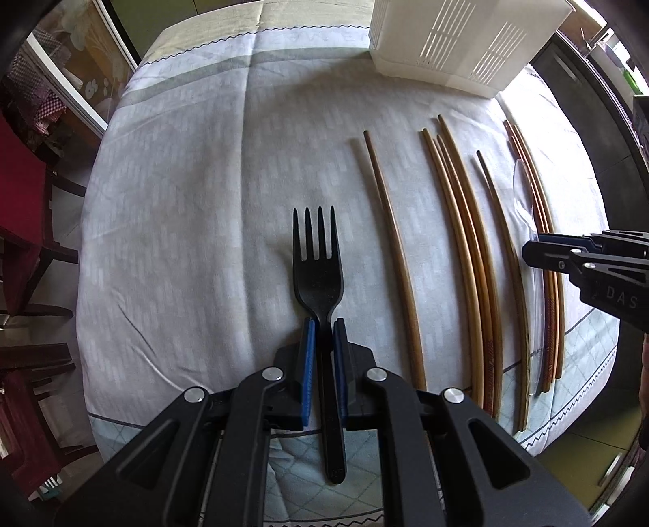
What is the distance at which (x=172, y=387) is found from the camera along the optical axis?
118mm

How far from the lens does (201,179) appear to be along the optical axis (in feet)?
0.451

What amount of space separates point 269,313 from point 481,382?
139mm

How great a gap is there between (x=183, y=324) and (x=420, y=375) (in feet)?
0.452

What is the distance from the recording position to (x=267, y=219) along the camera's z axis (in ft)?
0.446

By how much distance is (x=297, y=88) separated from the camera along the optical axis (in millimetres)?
152

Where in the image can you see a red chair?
[20, 182]

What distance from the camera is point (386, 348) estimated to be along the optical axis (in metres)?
0.129

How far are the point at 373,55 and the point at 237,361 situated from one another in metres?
0.248

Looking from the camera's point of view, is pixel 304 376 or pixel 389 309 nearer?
pixel 304 376

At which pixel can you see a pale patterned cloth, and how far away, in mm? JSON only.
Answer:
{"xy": [182, 202], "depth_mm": 135}

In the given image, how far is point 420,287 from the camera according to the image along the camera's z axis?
0.442 feet

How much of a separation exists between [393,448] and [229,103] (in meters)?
0.211

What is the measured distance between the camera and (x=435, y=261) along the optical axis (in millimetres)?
137

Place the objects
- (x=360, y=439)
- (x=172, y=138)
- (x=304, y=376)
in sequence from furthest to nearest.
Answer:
(x=172, y=138) > (x=360, y=439) > (x=304, y=376)

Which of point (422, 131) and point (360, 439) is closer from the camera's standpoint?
point (360, 439)

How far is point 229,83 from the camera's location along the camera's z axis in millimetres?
151

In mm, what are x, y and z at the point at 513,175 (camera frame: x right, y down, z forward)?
(159, -75, 152)

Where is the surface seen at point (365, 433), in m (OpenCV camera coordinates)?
(0.025, 0.098, 0.121)

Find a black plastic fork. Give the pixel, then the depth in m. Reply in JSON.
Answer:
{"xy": [319, 267], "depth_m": 0.129}
